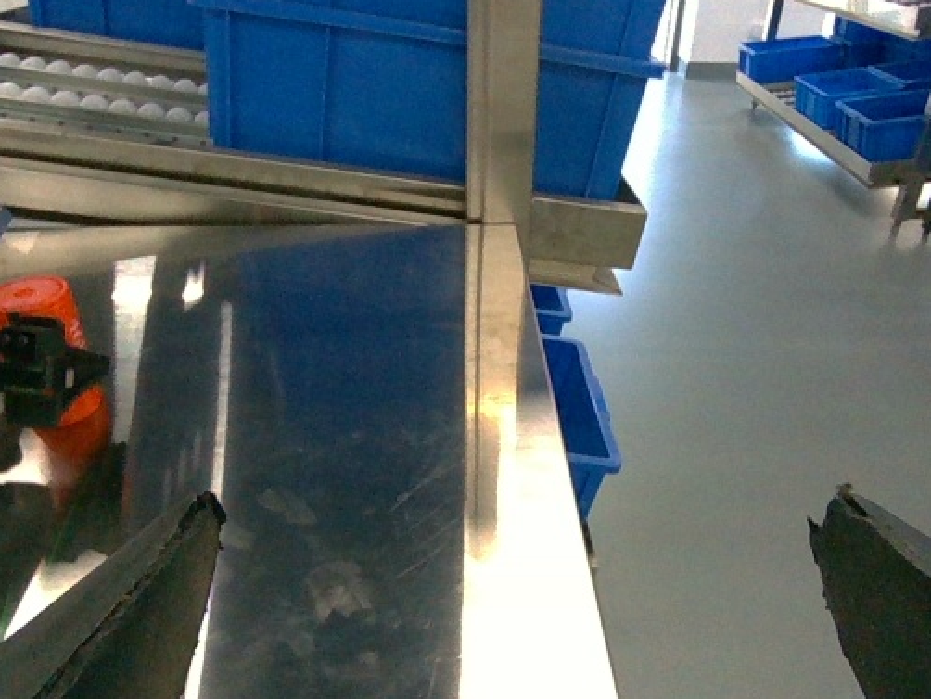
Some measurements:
The straight-line distance between the gripper tips and the capacitor at x=36, y=305 is 40.0 cm.
